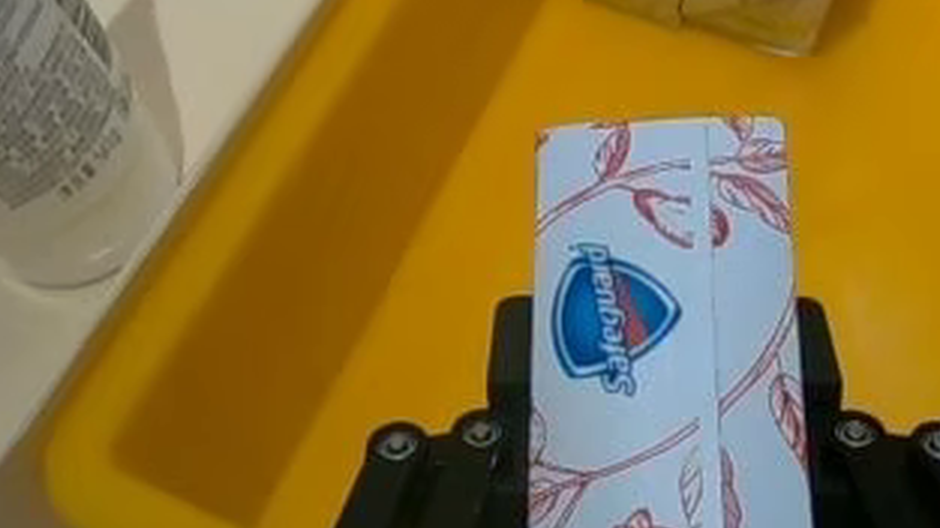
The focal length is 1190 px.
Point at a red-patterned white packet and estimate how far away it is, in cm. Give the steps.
Location: (665, 376)
Edges: (536, 348), (797, 348)
Apparent size = 797 - 536 = 261 px
Physical size: about 3.3 cm
Distance from the camera = focal length * physical size / apparent size = 1190 * 3.3 / 261 = 15.0 cm
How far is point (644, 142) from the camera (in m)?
0.159
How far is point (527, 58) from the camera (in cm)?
29.9
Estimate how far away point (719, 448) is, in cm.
14.2
